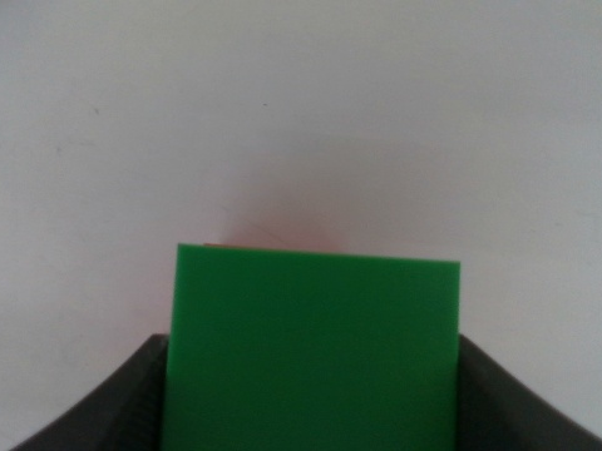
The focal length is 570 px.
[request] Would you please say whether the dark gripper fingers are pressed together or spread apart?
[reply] The dark gripper fingers are spread apart, with one on each side of the view.
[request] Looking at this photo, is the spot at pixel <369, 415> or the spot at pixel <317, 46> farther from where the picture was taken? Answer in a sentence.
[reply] My answer is the spot at pixel <317, 46>.
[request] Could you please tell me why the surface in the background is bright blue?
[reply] The background surface is actually a pale greyish white, not bright blue.
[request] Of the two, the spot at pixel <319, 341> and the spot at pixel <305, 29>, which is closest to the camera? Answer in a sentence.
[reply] I'd say the spot at pixel <319, 341>.
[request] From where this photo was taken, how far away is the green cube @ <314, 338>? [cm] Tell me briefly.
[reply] 10.1 cm or so.
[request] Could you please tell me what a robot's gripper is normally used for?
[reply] Grasping and holding objects.
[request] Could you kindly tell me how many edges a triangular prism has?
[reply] A triangular prism has nine edges.
